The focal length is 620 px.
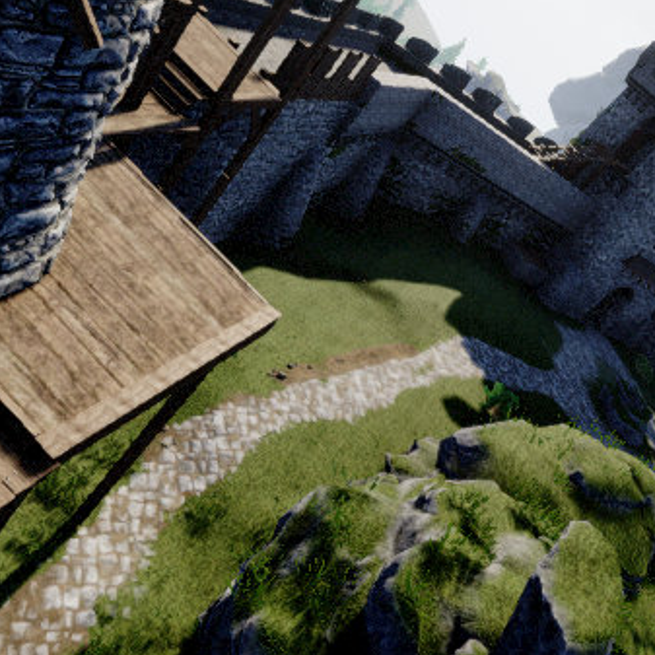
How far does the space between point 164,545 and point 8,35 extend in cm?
1126

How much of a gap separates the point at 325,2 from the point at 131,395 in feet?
74.1

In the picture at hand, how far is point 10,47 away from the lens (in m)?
6.03

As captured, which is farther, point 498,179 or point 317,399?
point 498,179

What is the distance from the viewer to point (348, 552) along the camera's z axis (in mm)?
12283

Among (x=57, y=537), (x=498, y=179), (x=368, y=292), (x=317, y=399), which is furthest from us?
(x=498, y=179)

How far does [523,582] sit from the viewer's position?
1133 centimetres

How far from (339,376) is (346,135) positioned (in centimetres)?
1155

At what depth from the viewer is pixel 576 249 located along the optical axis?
41.7 meters

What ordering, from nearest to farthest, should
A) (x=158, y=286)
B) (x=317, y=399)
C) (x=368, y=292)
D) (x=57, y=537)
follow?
(x=158, y=286), (x=57, y=537), (x=317, y=399), (x=368, y=292)

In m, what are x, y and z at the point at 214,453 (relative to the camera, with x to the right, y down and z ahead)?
(-2.76, 3.13, 16.67)

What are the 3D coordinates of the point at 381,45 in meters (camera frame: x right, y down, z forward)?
(3.14, -15.96, 33.64)

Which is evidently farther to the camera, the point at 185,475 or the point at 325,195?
the point at 325,195

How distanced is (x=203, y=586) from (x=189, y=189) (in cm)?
1146

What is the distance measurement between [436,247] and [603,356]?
15.1 metres

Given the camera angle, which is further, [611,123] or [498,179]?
[611,123]

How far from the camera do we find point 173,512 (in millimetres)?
15137

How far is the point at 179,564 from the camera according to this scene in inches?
561

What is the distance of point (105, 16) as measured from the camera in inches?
255

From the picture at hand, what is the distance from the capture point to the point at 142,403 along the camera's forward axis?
345 inches

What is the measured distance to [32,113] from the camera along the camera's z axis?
6.85 meters

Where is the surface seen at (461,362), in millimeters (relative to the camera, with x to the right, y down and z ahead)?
(6179, 1487, 27867)

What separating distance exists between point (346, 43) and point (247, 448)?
21637 millimetres
